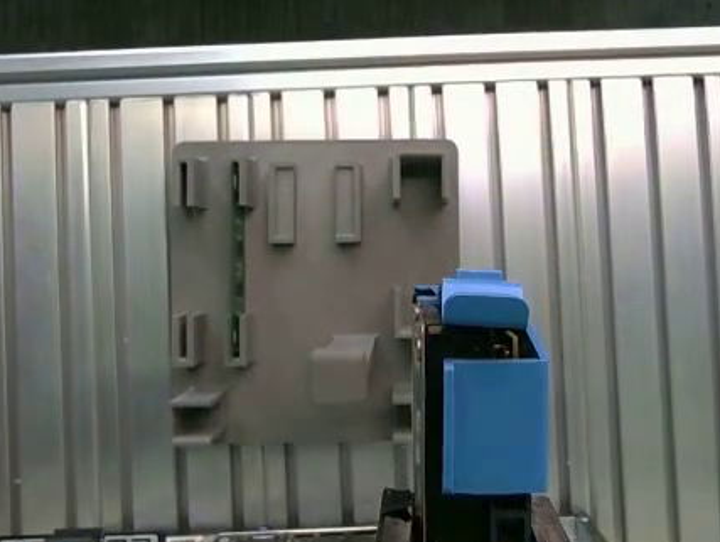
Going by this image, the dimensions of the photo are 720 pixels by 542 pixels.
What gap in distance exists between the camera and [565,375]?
1.585ft

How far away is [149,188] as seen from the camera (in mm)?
502

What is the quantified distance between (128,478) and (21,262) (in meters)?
0.17

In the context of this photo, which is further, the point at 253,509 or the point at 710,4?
the point at 710,4

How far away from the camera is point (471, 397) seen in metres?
0.12

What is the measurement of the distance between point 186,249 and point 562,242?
0.897 ft

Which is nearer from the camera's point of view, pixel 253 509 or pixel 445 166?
pixel 445 166

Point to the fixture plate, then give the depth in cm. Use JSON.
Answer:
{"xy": [312, 282], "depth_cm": 48.4}

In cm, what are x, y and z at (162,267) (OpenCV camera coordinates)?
(-14.2, -0.3, 50.2)

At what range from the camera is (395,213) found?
18.91 inches

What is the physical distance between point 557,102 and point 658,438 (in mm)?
260

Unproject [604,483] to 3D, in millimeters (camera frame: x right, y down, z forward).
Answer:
(180, 157, 482)

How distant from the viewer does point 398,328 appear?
1.484 ft

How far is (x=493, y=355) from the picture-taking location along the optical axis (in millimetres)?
129

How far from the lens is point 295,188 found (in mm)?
479

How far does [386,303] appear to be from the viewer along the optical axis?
48.2 centimetres

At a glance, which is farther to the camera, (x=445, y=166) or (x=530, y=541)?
(x=445, y=166)

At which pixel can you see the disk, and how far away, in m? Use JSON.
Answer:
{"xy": [489, 407], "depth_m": 0.119}

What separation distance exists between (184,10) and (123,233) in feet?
3.19
